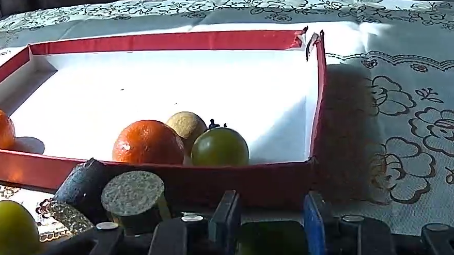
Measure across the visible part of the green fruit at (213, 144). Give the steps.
True span ≈ 3.1 cm
Edges: (193, 144), (247, 144)
Span in pixels = 247 − 193 = 54 px
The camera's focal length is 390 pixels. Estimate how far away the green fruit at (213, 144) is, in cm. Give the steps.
Depth = focal length × true span / span in pixels = 390 × 3.1 / 54 = 22.4 cm
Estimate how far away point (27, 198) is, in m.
0.216
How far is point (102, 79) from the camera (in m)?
0.351
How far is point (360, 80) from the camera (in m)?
0.340
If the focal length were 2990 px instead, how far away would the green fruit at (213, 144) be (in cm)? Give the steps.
Depth = focal length × true span / span in pixels = 2990 × 3.1 / 54 = 171.6 cm
